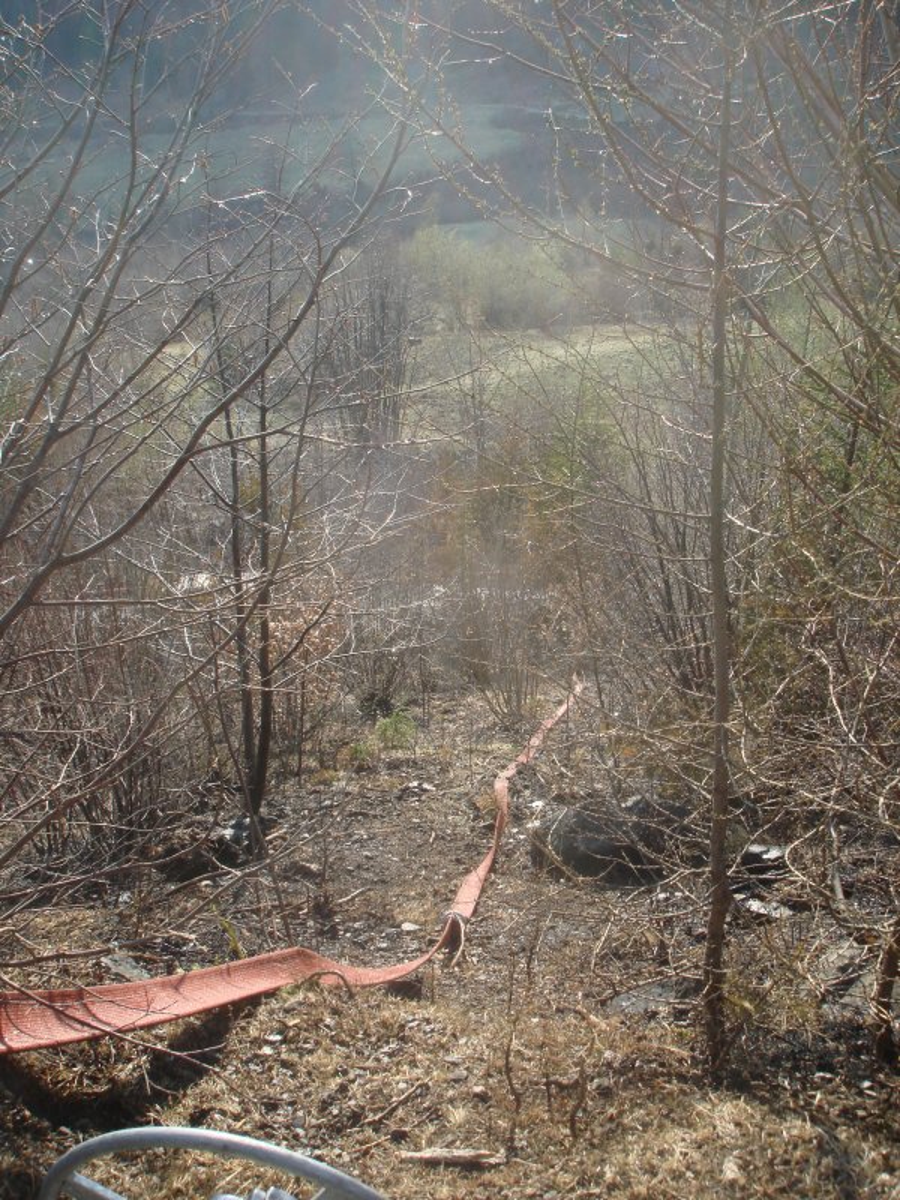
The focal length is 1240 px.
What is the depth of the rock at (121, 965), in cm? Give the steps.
Edge pixels: (99, 958), (150, 977)
Physical span ≈ 20.0 cm
Span in pixels = √((150 - 99)² + (977 - 958)²) = 54 px
Distance = focal length · physical span / span in pixels = 1240 · 20.0 / 54 = 459.3 cm
